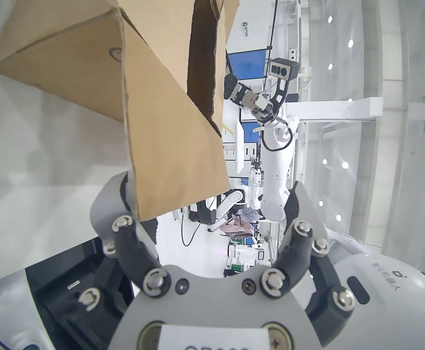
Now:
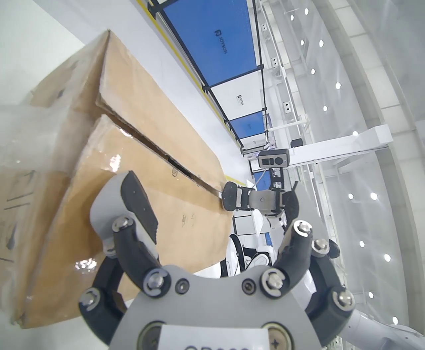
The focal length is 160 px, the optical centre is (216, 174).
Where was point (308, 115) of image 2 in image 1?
[312, 69]
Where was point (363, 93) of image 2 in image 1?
[371, 60]
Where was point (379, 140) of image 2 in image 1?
[370, 112]
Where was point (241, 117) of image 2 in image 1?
[241, 52]
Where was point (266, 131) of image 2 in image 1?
[265, 76]
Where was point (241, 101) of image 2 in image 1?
[245, 31]
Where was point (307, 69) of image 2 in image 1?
[324, 15]
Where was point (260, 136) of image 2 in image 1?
[257, 81]
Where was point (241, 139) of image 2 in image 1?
hidden
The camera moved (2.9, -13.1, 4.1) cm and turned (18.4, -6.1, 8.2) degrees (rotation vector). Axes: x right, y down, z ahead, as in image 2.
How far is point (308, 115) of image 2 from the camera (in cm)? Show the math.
Match in image 1: (312, 69)
Lens distortion: too large to triangulate
Depth by eye ≈ 767.5 cm
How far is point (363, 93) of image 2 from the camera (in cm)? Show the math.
Match in image 1: (371, 60)
Lens distortion: too large to triangulate
Depth by eye ≈ 586.1 cm
